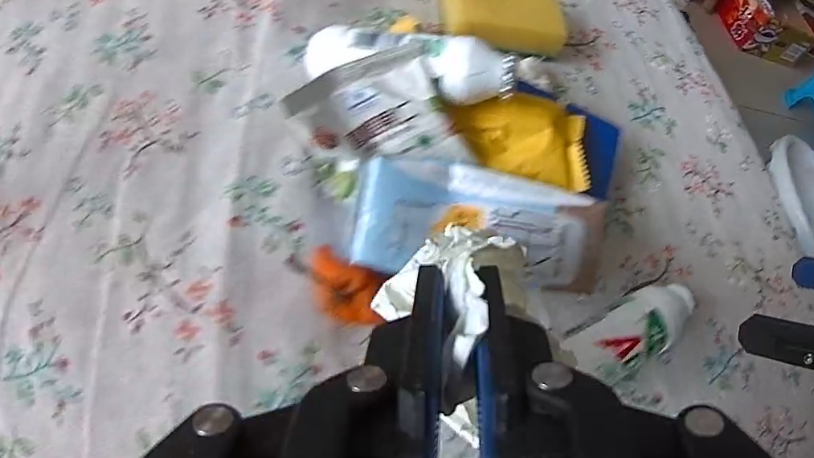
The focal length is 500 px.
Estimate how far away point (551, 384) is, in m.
0.070
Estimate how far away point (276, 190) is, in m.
0.241
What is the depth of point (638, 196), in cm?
31.9
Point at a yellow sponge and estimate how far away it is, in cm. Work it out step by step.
Location: (513, 14)
Edges: (441, 1), (565, 24)
Size in pixels = √((565 − 441)² + (24 − 1)²) = 126 px
Real size ≈ 9.1 cm
Distance from the camera = focal length × real size ÷ size in pixels = 500 × 9.1 ÷ 126 = 36.1 cm
